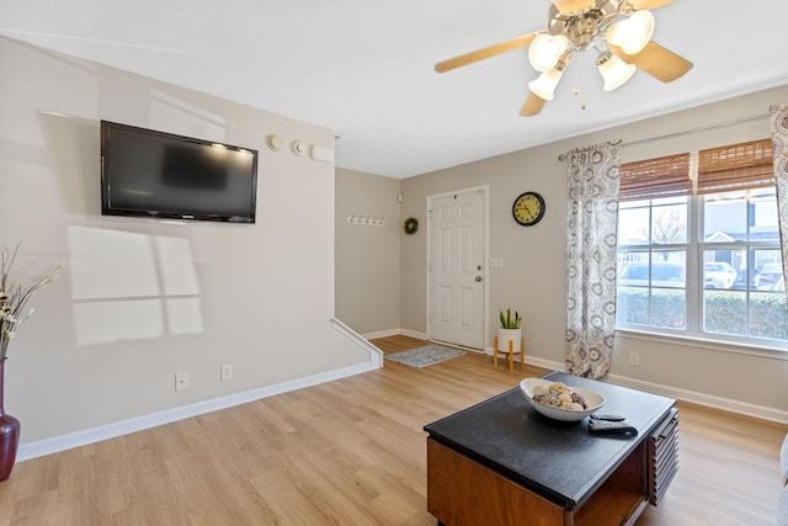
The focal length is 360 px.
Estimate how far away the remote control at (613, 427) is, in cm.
148.4
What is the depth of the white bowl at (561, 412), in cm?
162.9
